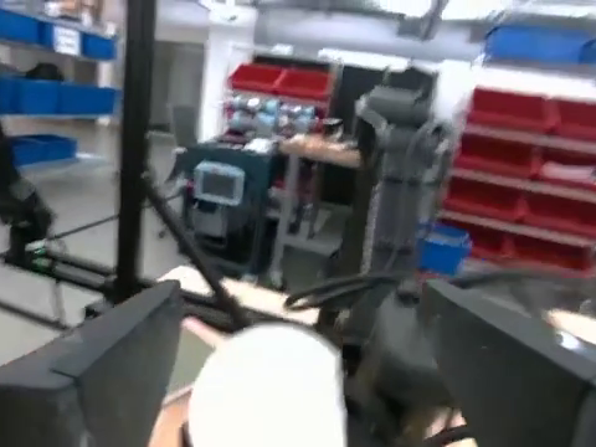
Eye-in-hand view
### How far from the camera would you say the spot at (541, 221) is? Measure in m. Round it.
~2.89 meters

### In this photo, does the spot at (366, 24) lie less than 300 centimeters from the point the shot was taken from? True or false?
false

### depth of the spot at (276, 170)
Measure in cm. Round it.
~253 centimeters

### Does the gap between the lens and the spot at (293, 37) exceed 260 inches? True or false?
false

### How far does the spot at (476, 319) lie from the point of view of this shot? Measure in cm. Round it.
~8 centimeters

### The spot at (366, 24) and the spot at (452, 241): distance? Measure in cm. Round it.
~313 centimeters

